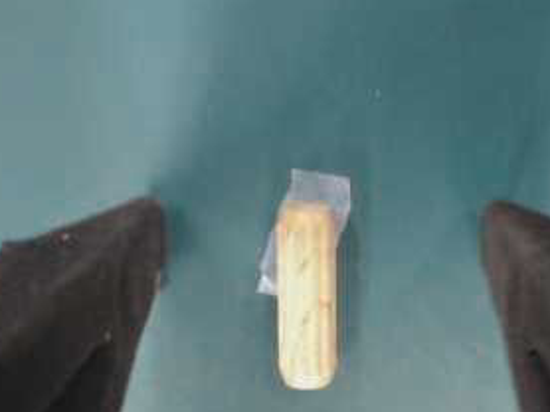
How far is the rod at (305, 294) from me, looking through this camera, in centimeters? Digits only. 17.8
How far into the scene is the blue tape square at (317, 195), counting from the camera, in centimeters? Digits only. 18.0
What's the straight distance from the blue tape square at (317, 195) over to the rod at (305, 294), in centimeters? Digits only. 1.4
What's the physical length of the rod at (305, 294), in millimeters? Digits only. 26
